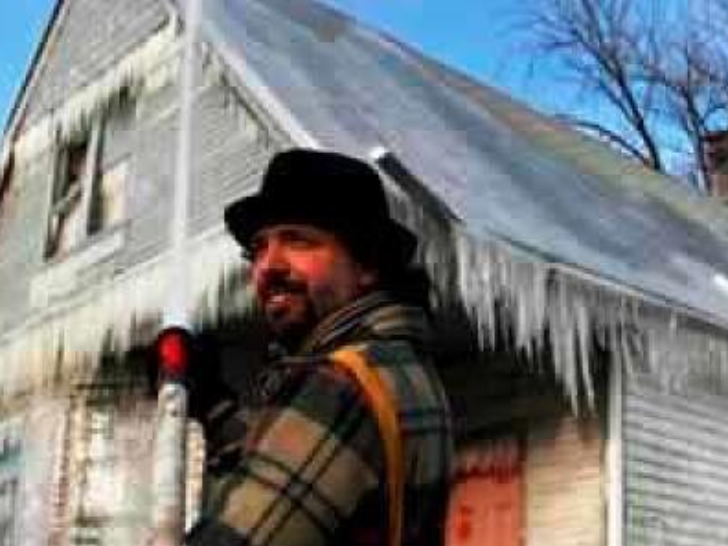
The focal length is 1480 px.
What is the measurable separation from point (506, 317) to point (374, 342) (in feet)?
20.4

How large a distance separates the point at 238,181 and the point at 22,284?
3.58 meters

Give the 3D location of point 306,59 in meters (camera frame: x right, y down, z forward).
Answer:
(-0.42, -1.58, 11.10)

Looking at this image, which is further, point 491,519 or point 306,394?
point 491,519

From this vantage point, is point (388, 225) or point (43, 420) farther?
point (43, 420)

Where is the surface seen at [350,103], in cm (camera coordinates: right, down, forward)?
(-9, -118, 1038)

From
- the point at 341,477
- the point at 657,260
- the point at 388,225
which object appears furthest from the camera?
the point at 657,260

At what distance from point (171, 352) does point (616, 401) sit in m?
6.58

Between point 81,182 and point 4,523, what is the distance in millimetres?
2907

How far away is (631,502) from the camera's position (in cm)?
884

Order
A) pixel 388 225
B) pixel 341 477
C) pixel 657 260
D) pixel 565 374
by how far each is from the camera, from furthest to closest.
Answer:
pixel 657 260 > pixel 565 374 > pixel 388 225 > pixel 341 477

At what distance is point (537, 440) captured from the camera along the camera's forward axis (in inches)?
372

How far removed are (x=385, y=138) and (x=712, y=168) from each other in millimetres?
11438

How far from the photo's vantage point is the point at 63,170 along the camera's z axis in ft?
42.7

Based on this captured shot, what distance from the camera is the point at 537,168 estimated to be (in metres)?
11.8

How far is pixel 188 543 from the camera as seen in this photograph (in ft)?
6.63

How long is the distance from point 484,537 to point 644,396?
148 cm

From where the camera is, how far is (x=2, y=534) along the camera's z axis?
12581 mm

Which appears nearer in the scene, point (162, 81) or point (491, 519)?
point (491, 519)

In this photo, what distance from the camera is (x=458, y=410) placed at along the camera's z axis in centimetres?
1013

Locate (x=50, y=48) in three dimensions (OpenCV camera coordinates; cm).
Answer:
(-271, -195, 1329)

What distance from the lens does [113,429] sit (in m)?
11.5

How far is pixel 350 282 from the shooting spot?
2340 mm
